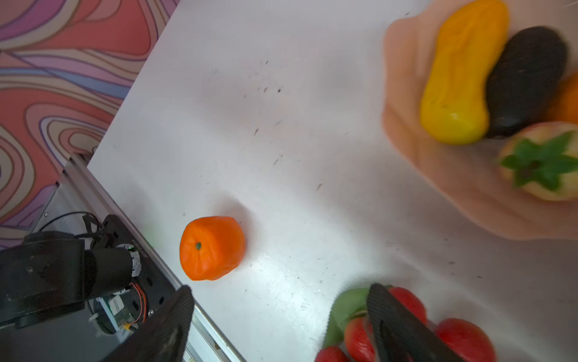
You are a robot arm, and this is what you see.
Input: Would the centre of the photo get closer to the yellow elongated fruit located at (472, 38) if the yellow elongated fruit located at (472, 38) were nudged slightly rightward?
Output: no
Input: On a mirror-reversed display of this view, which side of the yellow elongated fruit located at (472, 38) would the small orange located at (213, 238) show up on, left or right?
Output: right
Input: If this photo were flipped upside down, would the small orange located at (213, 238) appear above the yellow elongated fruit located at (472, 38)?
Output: yes
